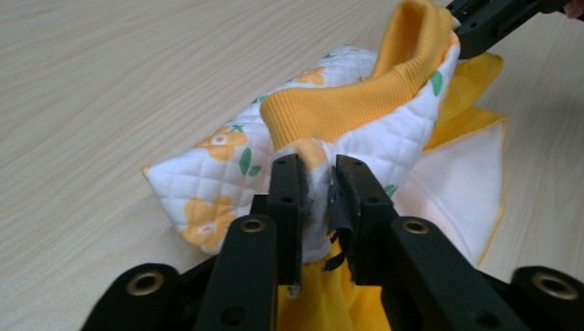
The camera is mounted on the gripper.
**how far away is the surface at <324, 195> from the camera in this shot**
Maybe 92 mm.

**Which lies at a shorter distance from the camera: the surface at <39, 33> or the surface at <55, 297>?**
The surface at <55, 297>, it seems.

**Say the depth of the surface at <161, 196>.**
133 mm, roughly.

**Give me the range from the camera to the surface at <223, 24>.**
Approximately 285 mm.

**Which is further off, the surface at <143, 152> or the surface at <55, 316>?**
The surface at <143, 152> lies farther out.

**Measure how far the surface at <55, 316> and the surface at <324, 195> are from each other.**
It comes to 138 mm.

